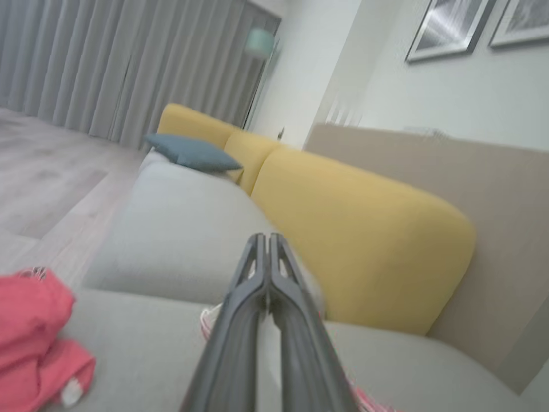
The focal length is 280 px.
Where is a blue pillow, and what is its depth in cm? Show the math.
Position in the image: (193, 153)
Edges: (147, 141), (242, 166)
Apparent span = √((242 − 147)² + (166 − 141)²) = 98 px
True span ≈ 59.5 cm
Depth = focal length × true span / apparent span = 280 × 59.5 / 98 = 170.0 cm
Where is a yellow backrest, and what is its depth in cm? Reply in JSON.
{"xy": [381, 238], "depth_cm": 69.1}
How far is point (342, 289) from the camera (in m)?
0.754
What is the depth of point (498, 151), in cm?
78.3
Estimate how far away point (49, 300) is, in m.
0.260
